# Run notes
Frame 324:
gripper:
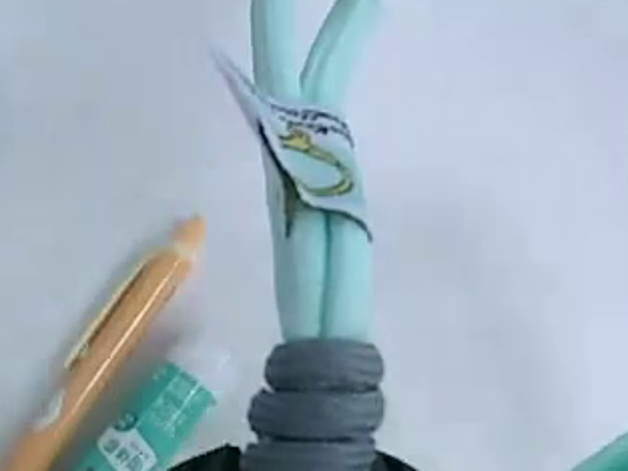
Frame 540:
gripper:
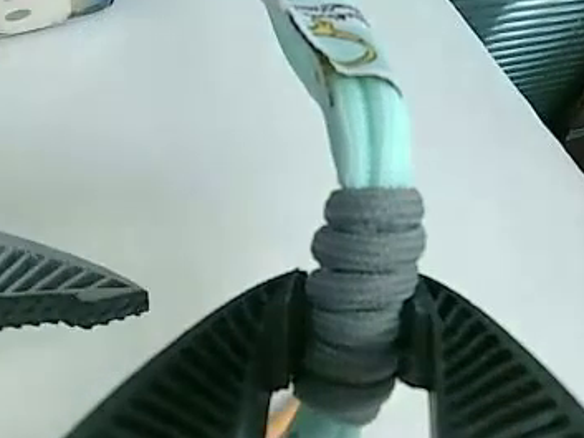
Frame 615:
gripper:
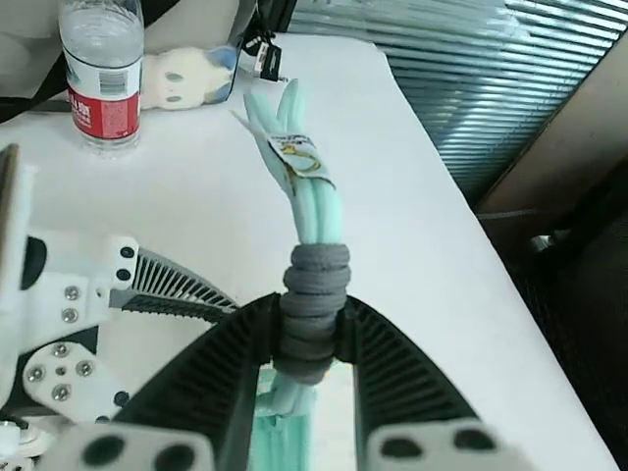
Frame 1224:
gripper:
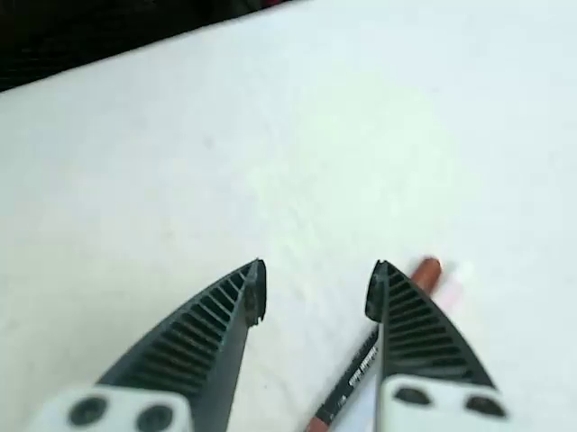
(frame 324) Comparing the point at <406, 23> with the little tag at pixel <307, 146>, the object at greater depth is the point at <406, 23>.
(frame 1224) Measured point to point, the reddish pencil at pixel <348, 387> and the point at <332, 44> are 29.4 cm apart.
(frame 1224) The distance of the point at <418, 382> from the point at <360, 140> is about 26.7 cm.
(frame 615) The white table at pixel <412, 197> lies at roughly 58.8 cm from the camera.
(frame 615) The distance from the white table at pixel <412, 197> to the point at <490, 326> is 18.7 cm.
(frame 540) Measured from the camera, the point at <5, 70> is 51.2 cm away.
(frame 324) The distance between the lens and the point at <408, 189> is 30.8 cm.
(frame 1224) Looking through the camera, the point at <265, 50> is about 38.0 cm away.
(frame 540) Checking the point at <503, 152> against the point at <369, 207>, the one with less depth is the point at <369, 207>.
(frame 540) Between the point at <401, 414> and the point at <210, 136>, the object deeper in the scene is the point at <210, 136>.
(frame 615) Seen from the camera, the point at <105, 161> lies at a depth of 44.9 cm.
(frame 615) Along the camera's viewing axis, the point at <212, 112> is 53.7 cm out.
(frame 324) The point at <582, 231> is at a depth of 31.7 cm.
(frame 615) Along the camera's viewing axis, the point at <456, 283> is 53.9 cm out.
